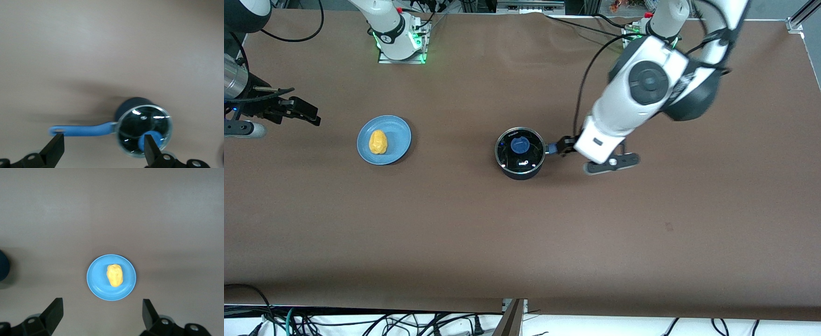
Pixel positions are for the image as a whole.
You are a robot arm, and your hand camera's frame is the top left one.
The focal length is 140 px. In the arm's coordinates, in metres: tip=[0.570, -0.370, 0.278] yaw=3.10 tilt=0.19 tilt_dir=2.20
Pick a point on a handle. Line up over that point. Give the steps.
Handle: pixel (81, 130)
Spot straight below the gripper: (98, 84)
Gap right in the picture ≈ -0.054 m
Gap up in the picture ≈ -0.097 m
Picture right, in the arm's axes = (cos(yaw), sin(yaw)) = (cos(3.10), sin(3.10)) = (-0.999, 0.042)
Picture up, in the arm's axes = (-sin(yaw), cos(yaw)) = (-0.042, -0.999)
Move = gap right × picture right + gap up × picture up = -0.054 × (-0.999, 0.042) + (-0.097) × (-0.042, -0.999) = (0.058, 0.095) m
Goal = tip + move = (0.570, -0.370) + (0.058, 0.095) = (0.628, -0.275) m
Length of the move = √(0.058² + 0.095²) = 0.111 m
Lined up already (within 0.02 m)? 0.111 ≥ 0.02, so no
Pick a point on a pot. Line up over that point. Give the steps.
Pot: pixel (130, 104)
Spot straight below the gripper: (98, 84)
Gap right in the picture ≈ 0.090 m
Gap up in the picture ≈ -0.055 m
Picture right, in the arm's axes = (cos(yaw), sin(yaw)) = (cos(3.10), sin(3.10)) = (-0.999, 0.042)
Picture up, in the arm's axes = (-sin(yaw), cos(yaw)) = (-0.042, -0.999)
Move = gap right × picture right + gap up × picture up = 0.090 × (-0.999, 0.042) + (-0.055) × (-0.042, -0.999) = (-0.088, 0.059) m
Goal = tip + move = (0.570, -0.370) + (-0.088, 0.059) = (0.482, -0.311) m
Length of the move = √((-0.088)² + 0.059²) = 0.106 m
Lined up already (within 0.02 m)? 0.106 ≥ 0.02, so no
